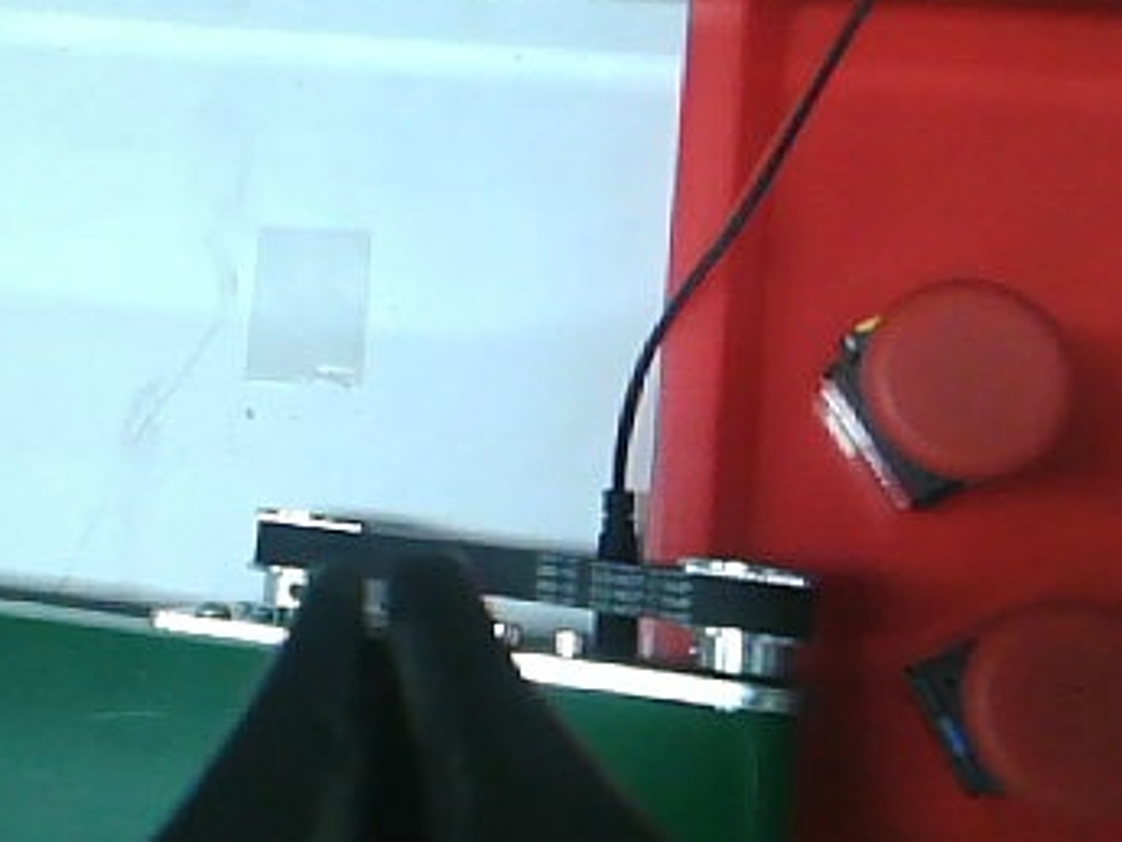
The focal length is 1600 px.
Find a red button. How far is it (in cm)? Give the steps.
Pixel: (970, 385)
Edge pixels: (870, 413), (1065, 348)
Size in pixels = sqrt((1065 - 870)^2 + (413 - 348)^2) = 206 px
Actual size: about 3.6 cm
Distance from the camera = focal length * actual size / size in pixels = 1600 * 3.6 / 206 = 28.0 cm
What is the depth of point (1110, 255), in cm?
36.9
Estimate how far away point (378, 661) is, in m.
0.096
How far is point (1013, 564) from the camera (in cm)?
35.7
